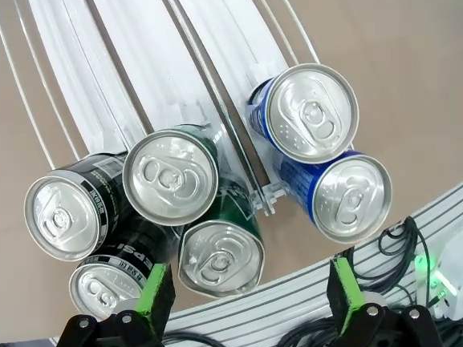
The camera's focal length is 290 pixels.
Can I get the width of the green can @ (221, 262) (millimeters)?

~42 millimeters

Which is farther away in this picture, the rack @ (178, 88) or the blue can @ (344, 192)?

the rack

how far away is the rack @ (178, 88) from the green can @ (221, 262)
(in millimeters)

~177 millimeters

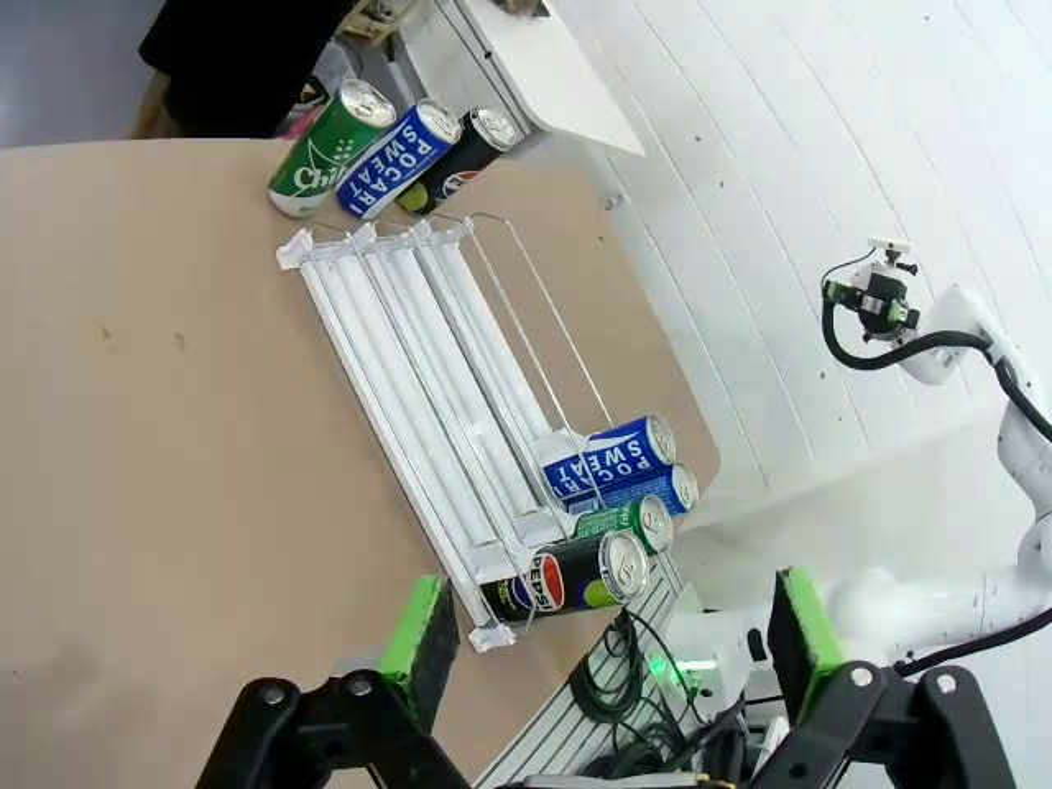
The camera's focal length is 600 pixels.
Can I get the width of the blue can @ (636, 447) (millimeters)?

~56 millimeters

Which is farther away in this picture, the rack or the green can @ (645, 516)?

the rack

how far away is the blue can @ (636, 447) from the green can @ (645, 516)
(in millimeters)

~84 millimeters

